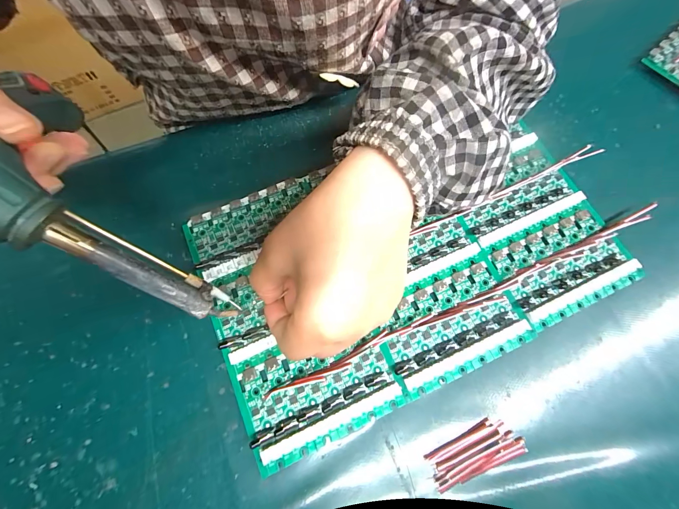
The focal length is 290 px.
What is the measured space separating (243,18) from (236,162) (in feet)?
0.371

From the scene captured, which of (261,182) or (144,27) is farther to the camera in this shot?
(261,182)

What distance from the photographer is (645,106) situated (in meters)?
0.271

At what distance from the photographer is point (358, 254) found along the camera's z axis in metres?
0.143

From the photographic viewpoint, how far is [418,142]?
0.149m

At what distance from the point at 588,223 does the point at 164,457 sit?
1.147ft

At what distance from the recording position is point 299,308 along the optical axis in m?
0.147

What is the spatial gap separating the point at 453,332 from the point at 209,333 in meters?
0.175

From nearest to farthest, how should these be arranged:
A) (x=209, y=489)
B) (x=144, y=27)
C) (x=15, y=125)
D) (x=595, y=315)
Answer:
(x=15, y=125) → (x=144, y=27) → (x=209, y=489) → (x=595, y=315)

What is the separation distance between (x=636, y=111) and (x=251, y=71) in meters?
0.341

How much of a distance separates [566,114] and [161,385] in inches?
15.88

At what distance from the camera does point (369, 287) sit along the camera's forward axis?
0.483 ft

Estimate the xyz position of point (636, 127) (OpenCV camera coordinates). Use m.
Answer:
(0.269, -0.116, 0.266)

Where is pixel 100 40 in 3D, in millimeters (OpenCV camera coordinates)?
(-141, -126, 173)

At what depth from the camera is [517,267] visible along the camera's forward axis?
22.3 cm

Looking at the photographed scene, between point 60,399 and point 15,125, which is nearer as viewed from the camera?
point 15,125

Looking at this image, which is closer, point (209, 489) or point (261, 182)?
point (209, 489)

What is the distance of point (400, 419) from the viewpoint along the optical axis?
195 mm

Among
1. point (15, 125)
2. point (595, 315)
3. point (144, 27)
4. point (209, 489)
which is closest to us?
point (15, 125)

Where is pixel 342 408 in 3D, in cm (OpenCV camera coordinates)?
(0.2, 10.1, 19.1)

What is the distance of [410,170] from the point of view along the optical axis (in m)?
0.145

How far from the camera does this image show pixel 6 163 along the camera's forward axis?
0.124m

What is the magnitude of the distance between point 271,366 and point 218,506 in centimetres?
8.6
